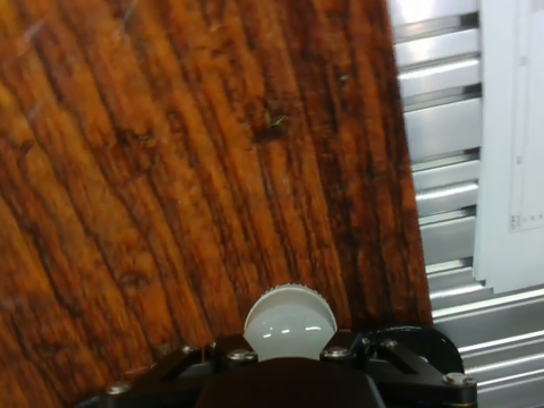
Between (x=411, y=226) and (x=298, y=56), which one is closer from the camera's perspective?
(x=298, y=56)

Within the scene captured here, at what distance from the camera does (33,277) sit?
32.3cm

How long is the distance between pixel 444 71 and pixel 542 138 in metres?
0.078

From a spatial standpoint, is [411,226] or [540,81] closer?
[540,81]

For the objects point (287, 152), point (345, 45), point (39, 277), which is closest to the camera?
point (345, 45)

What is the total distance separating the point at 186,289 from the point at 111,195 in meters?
0.078

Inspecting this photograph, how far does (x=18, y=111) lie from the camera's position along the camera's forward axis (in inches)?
10.94

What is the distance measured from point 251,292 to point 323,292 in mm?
49

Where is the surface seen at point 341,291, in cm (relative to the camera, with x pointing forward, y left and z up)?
(34.7, -4.7, -6.0)

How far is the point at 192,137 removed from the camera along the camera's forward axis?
0.290m

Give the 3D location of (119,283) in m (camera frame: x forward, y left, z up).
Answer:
(0.330, 0.096, -0.050)

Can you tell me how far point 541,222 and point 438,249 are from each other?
0.229 ft

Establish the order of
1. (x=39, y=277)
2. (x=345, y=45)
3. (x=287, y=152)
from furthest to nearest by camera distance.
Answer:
1. (x=39, y=277)
2. (x=287, y=152)
3. (x=345, y=45)

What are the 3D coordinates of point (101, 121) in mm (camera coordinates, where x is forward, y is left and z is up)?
(283, 92, 44)

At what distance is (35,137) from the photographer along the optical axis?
284 mm

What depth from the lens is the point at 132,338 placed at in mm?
350

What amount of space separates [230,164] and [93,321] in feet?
0.463

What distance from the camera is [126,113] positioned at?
11.10 inches

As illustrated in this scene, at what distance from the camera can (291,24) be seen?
267 mm

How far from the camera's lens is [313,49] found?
27.3 centimetres

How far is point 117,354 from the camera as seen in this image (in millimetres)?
355

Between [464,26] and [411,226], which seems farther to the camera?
[411,226]

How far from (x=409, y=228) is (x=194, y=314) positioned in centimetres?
15.3
